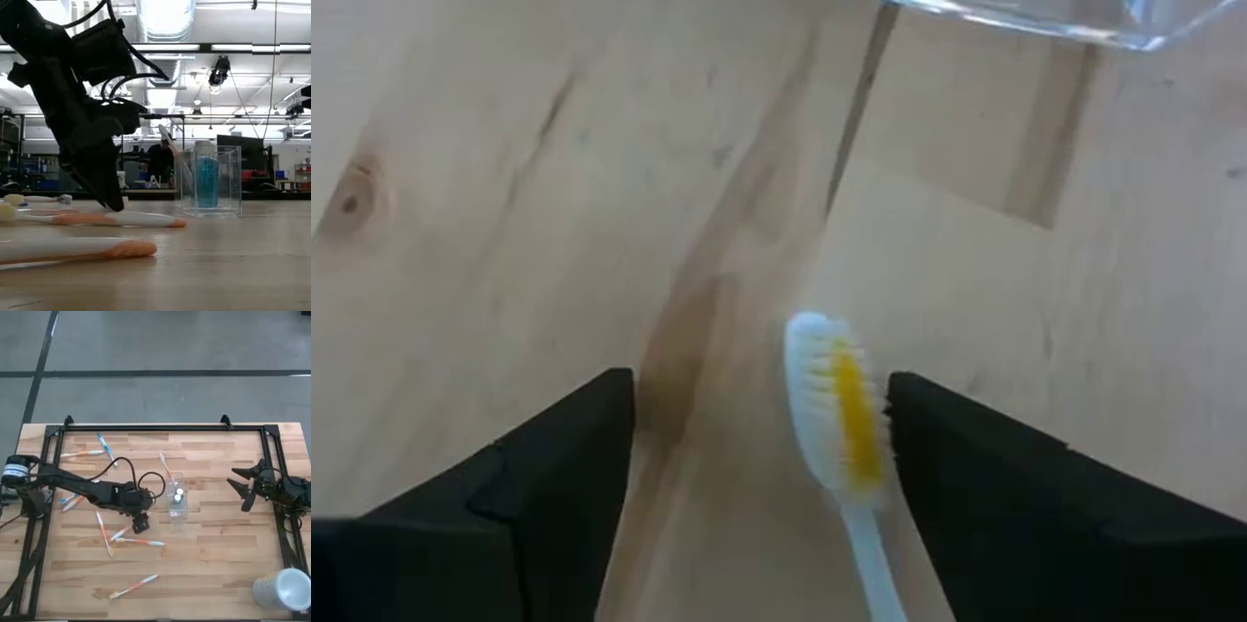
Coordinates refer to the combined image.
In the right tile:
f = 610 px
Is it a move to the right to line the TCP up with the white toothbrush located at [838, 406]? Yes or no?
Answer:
Yes
